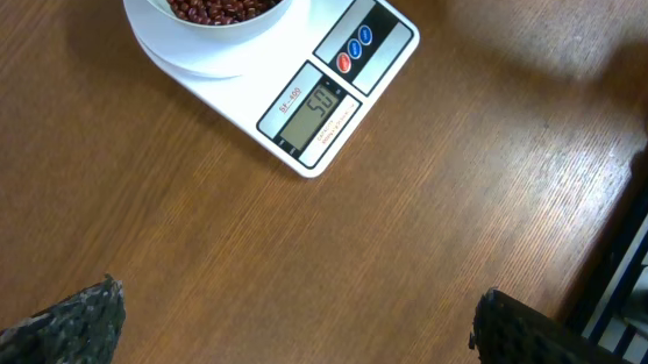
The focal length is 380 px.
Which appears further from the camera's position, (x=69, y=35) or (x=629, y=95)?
(x=629, y=95)

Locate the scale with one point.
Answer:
(328, 92)

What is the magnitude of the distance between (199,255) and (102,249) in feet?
0.252

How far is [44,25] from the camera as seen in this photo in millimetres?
305

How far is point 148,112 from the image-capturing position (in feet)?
0.993

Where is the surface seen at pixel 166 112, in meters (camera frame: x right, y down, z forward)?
(-0.130, -0.057, 0.304)

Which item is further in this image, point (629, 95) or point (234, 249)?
point (629, 95)

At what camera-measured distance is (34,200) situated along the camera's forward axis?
0.290 m

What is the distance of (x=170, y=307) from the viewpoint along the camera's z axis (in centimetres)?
28.9

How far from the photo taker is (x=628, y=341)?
30.2 centimetres

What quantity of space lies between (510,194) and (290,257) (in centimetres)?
18.6

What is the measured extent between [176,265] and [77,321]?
0.231 meters

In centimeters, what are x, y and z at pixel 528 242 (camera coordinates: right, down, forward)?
(16.5, 4.9, 31.3)

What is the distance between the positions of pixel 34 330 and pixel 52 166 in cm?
28.6

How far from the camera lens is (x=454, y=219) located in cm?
31.0

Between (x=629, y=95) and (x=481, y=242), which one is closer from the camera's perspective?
(x=481, y=242)

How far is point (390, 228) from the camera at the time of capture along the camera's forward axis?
12.05 inches

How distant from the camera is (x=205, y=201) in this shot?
298 millimetres
